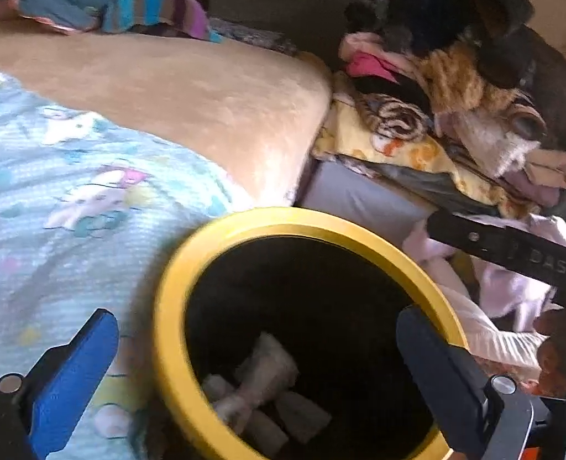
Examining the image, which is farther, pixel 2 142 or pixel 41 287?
pixel 2 142

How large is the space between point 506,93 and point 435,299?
2.478 ft

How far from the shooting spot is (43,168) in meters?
0.27

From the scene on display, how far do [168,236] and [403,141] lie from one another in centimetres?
81.2

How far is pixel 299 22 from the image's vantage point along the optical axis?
126.5 cm

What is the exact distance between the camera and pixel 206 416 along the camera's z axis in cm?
16.5

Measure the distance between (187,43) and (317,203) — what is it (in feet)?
2.08

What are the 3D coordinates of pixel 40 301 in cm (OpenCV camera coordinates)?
(-16.2, 5.0, 18.2)

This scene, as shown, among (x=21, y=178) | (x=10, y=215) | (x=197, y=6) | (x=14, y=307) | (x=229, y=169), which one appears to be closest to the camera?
(x=14, y=307)

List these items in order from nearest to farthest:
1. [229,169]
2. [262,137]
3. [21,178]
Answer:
[21,178] < [229,169] < [262,137]

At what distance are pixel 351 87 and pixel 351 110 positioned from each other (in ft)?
0.51

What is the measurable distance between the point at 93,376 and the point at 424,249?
776mm

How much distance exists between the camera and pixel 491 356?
0.55 metres

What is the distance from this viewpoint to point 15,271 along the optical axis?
0.20m

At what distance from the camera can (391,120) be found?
34.51 inches

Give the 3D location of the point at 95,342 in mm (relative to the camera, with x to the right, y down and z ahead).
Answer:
(-54, 34, 85)

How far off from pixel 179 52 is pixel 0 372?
878 millimetres

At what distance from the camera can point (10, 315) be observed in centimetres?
16.8

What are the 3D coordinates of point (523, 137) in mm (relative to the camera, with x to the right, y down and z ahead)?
(667, -243, 738)

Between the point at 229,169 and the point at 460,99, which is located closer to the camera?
the point at 229,169

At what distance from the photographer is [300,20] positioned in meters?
1.26

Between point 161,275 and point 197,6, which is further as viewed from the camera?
point 197,6

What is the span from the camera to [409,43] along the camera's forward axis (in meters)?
0.79
